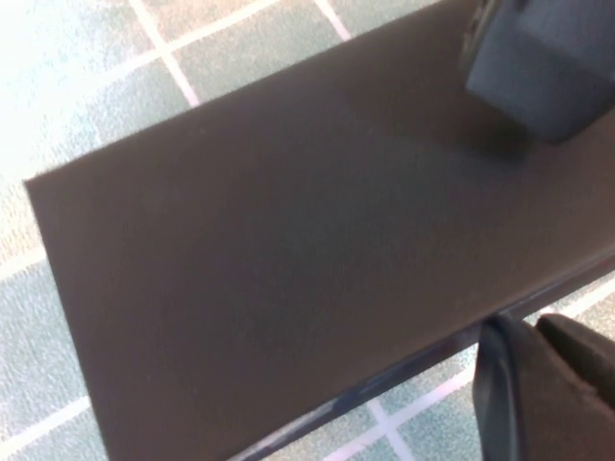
Q1. So is the spot at x=437, y=203 further from the camera than 0.3 metres, would you say?
A1. No

Q2. Could you tell me how far apart the spot at x=114, y=342 and the spot at x=470, y=110 really are in m? Just the number.
A2. 0.086

Q3. How far is the spot at x=437, y=203 located from the spot at x=584, y=316 in m? Just the number.
A3. 0.061

Q4. How far into the scene is the spot at x=470, y=110, counting from the camera in m? Just the number.
A4. 0.125

